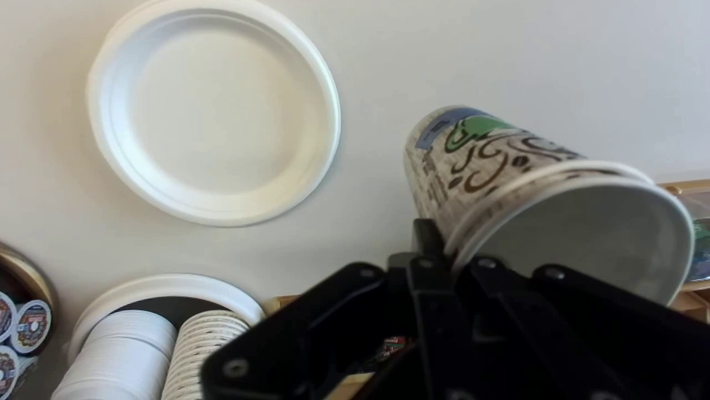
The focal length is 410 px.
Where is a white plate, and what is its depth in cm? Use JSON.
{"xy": [213, 117], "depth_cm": 39.0}
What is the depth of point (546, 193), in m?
0.127
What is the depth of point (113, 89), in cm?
35.3
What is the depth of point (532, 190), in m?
0.129
